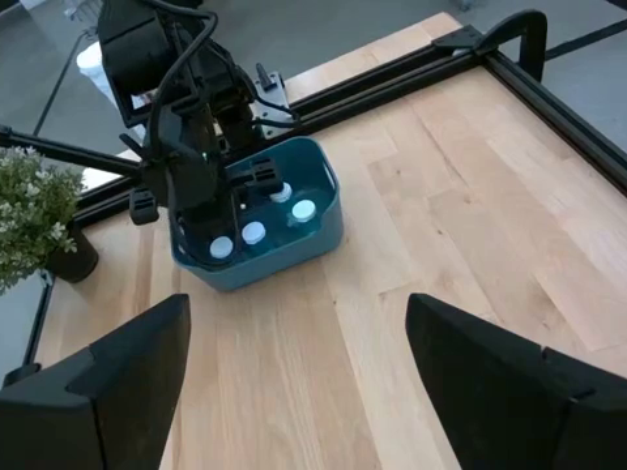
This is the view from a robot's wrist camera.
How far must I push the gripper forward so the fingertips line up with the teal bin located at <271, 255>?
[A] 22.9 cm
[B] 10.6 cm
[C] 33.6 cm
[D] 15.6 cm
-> [C]
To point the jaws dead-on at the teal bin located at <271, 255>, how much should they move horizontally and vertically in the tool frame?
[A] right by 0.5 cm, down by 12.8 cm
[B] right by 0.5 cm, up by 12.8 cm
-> [A]
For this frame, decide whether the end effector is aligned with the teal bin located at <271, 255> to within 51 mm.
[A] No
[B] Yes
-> [A]
